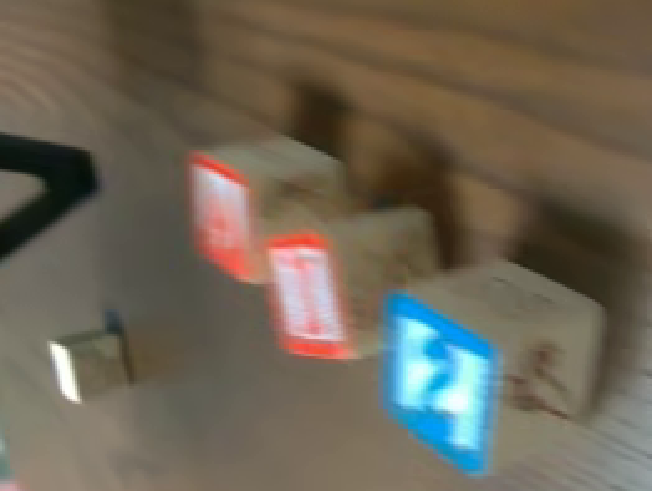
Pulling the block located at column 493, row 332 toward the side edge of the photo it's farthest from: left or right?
left

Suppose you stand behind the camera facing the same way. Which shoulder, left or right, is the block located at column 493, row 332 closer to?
right

